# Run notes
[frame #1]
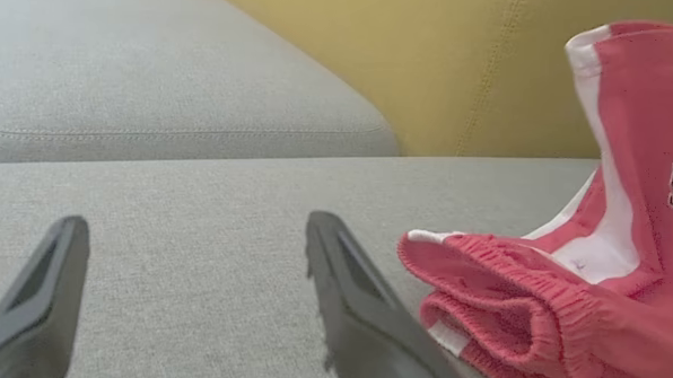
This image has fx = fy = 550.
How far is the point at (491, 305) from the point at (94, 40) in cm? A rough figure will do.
65 centimetres

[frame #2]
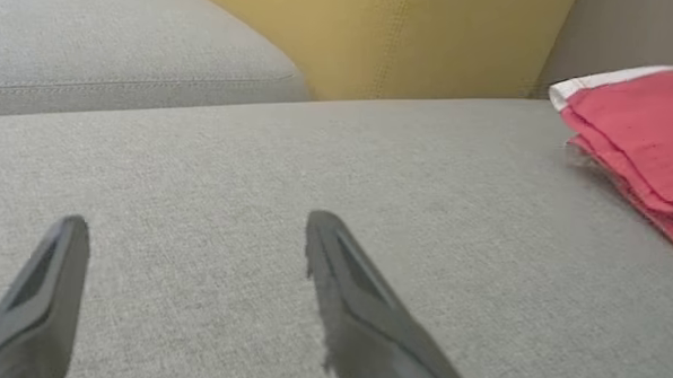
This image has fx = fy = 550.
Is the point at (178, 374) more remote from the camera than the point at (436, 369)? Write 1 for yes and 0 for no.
1

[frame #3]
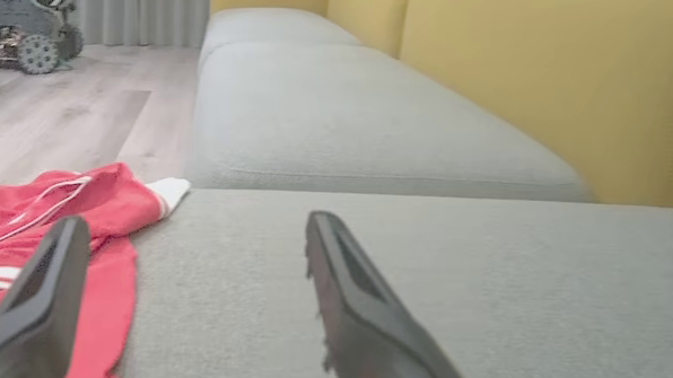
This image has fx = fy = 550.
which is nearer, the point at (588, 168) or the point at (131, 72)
the point at (588, 168)

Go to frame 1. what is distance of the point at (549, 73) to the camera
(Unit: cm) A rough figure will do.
73 centimetres

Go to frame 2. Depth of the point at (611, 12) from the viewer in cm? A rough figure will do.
79 centimetres

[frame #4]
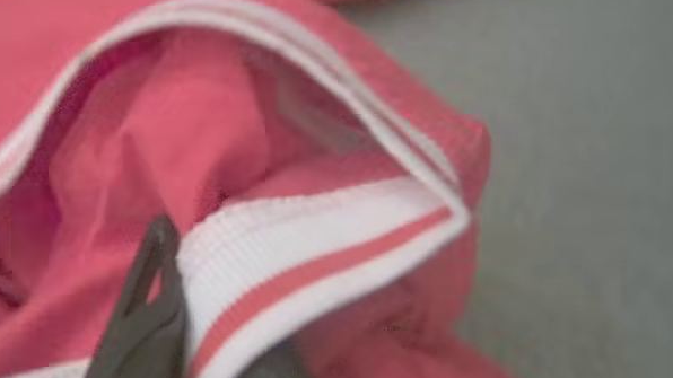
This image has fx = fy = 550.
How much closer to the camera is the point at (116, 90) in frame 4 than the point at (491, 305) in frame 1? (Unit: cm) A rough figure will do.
17 centimetres

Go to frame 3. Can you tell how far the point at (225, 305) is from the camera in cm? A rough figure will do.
37 centimetres

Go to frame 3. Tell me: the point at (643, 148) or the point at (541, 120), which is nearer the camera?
the point at (643, 148)

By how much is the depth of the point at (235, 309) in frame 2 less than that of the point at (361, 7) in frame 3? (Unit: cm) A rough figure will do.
199 centimetres

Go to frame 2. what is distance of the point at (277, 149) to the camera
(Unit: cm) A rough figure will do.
35 centimetres

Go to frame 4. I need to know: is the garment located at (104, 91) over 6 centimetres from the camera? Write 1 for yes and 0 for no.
1

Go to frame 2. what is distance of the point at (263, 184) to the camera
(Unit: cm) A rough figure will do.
30 centimetres

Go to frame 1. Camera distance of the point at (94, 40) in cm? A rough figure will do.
71 centimetres

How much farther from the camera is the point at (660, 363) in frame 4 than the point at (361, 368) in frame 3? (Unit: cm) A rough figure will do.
11 centimetres

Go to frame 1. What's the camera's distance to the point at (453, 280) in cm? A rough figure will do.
29 centimetres

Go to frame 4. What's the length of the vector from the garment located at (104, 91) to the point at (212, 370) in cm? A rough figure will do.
6 centimetres

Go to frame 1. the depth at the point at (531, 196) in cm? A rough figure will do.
51 centimetres

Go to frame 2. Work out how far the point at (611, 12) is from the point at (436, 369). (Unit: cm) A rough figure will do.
82 centimetres

